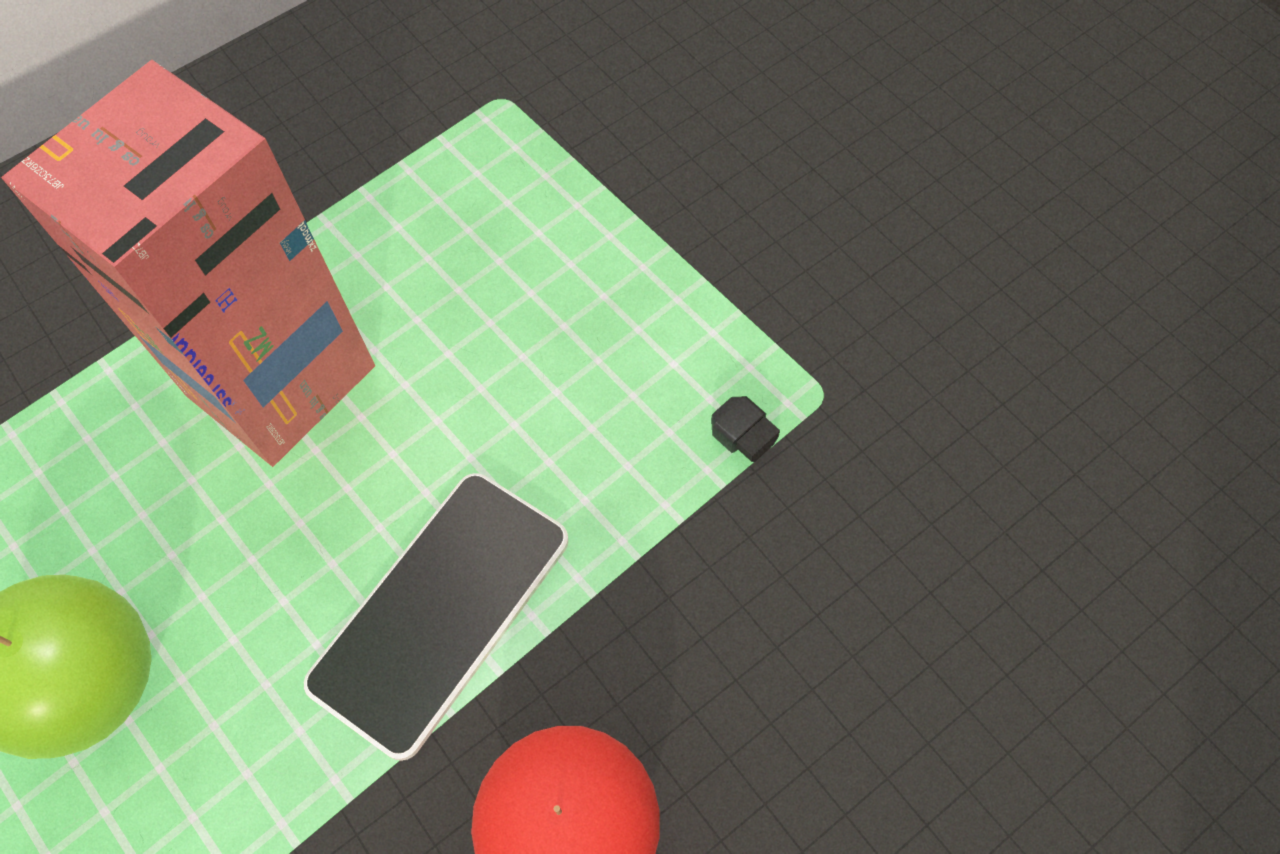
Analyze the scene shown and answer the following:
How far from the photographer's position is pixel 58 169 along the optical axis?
1.477 feet

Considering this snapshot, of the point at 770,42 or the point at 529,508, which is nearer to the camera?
the point at 529,508

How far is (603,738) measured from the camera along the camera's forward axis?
1.583ft

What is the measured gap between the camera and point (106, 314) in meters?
0.649

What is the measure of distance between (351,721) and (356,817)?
4.4 centimetres

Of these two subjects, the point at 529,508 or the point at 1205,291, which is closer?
the point at 529,508

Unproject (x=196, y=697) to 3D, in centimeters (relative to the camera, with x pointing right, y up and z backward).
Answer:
(-22.0, -13.4, -54.9)

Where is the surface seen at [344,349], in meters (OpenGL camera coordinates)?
(-0.158, 0.041, -0.593)

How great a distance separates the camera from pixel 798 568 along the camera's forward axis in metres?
0.572

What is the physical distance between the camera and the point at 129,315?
51.4 centimetres

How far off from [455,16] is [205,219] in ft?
1.160

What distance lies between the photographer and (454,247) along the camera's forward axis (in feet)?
2.179

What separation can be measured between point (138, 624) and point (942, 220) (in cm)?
49.2

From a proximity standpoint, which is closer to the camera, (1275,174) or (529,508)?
(529,508)

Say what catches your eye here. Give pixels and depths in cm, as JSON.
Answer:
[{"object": "plug", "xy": [743, 428], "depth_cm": 58.9}]

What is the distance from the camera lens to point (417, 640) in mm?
551

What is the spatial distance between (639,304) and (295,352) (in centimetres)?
19.6

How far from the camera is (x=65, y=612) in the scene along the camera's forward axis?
0.496 meters
